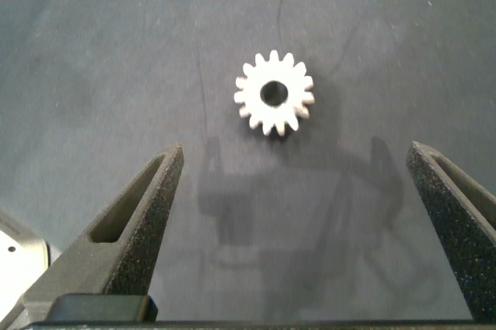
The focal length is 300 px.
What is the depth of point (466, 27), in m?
0.160
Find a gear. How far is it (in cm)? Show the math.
Pixel: (275, 94)
Opposite edges: (235, 93), (311, 93)
Apparent size = 311 - 235 = 76 px
Physical size ≈ 4.0 cm
Distance = focal length × physical size / apparent size = 300 × 4.0 / 76 = 15.8 cm
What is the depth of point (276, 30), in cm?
17.0
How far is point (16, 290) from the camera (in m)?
0.295
